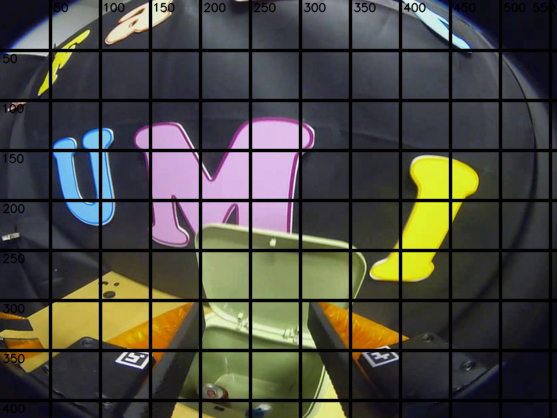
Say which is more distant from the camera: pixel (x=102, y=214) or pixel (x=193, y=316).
pixel (x=102, y=214)

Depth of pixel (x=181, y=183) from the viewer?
~374 millimeters

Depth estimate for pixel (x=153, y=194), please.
~394 millimeters

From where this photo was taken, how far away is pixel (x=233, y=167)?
~347 millimeters

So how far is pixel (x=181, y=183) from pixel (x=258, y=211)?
~158 millimeters

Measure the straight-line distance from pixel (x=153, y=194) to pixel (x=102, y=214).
~224 millimeters

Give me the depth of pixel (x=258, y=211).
~372 millimeters

